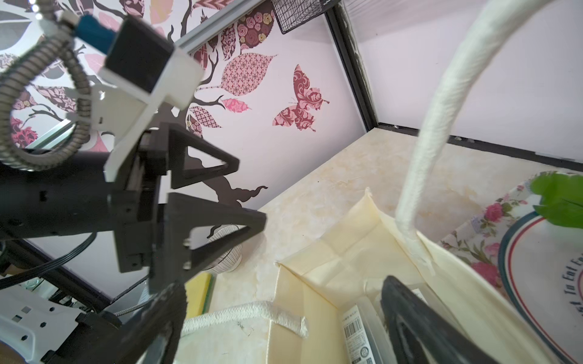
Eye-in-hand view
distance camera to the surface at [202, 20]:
0.500 meters
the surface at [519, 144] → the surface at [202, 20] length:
0.696 meters
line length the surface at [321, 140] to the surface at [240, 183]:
0.297 meters
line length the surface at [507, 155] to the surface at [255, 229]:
0.435 meters
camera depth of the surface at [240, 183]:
0.657 meters
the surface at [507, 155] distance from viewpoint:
0.339 meters
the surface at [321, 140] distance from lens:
0.675 meters
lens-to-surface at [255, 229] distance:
0.175 meters
